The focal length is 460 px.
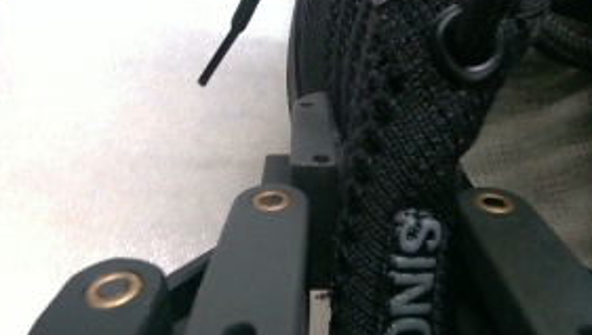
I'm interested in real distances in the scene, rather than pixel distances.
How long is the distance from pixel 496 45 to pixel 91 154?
13.78 inches

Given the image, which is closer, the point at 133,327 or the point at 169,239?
the point at 133,327

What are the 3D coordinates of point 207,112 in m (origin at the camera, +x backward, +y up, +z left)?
(-0.406, 0.048, 0.077)

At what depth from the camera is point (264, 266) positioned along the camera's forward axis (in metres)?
0.07

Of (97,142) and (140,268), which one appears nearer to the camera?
(140,268)

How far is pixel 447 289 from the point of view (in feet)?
0.24

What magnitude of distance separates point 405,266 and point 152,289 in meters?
0.04

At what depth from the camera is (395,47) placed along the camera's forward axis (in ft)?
0.23

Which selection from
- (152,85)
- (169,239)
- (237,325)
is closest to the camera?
(237,325)

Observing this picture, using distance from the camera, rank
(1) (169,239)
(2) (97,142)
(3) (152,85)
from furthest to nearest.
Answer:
(3) (152,85) > (2) (97,142) > (1) (169,239)

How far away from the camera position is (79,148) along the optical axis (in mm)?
361

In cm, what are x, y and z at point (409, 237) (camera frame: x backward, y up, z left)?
(-7.4, -1.1, -1.8)

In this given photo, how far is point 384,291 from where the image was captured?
74 mm

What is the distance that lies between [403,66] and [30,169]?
346 millimetres

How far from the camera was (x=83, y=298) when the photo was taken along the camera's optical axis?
62mm

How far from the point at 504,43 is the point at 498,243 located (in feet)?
0.10

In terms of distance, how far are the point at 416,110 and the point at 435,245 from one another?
0.073 feet

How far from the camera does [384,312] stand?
74mm

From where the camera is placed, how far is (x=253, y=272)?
64mm

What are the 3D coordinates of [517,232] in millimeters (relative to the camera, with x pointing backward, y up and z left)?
(-70, -10, -35)

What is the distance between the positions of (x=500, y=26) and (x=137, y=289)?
63 mm

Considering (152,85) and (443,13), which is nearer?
(443,13)

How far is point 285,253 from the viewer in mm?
68
